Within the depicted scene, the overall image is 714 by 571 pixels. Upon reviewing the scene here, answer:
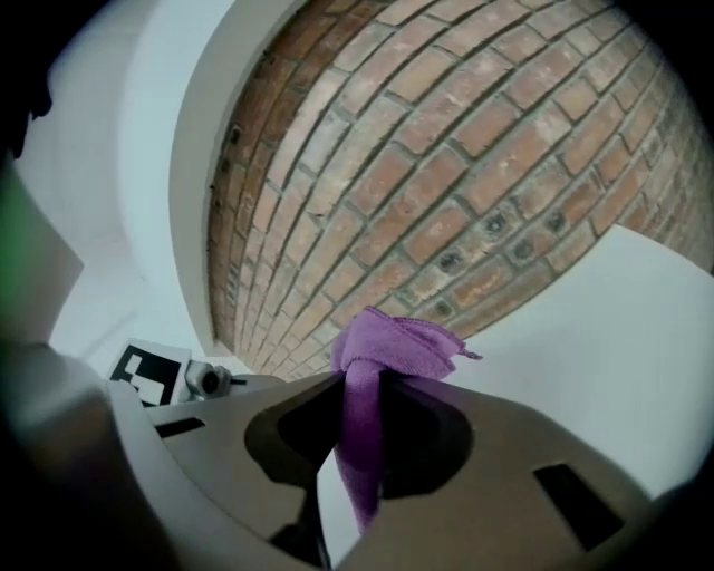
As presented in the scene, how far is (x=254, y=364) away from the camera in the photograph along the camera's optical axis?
0.876 meters

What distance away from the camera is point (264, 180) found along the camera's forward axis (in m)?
0.289

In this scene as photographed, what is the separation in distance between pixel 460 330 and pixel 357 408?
0.302m

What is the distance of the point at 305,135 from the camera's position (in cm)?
22.5

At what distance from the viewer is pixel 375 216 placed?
10.38 inches

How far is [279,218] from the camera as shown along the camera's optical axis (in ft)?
1.064

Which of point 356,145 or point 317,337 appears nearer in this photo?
point 356,145

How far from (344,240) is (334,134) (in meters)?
0.183

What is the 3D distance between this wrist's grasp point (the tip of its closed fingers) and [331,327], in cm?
33.9

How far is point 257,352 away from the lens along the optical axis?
753 millimetres

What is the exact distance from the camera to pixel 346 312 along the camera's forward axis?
39.0 centimetres

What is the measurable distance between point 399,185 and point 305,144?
0.605 feet

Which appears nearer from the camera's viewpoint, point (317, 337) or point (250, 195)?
point (250, 195)

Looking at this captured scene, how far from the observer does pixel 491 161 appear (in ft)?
0.546

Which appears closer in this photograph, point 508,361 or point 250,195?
point 508,361

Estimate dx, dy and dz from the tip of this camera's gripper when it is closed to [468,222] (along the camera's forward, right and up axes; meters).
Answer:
(0.113, 0.169, 0.153)

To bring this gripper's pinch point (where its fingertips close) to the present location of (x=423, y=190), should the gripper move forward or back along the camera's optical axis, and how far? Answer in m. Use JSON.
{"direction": "forward", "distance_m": 0.114}

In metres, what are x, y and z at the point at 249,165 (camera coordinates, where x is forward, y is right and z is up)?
(0.280, -0.243, 0.270)

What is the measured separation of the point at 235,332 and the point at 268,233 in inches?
26.71

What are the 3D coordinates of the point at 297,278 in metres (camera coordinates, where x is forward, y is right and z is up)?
(0.390, -0.152, 0.025)

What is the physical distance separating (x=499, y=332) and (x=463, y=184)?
261mm

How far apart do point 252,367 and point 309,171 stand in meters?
1.172

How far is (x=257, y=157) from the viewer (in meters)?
0.267

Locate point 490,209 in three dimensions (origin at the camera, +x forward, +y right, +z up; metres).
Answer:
(0.199, 0.191, 0.118)

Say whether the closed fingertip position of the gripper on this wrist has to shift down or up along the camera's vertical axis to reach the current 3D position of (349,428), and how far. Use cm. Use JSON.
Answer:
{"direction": "down", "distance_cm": 3.1}

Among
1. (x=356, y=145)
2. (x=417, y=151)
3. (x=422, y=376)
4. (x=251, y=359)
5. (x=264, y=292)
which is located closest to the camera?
(x=422, y=376)

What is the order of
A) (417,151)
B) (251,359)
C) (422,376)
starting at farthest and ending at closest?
(251,359), (417,151), (422,376)
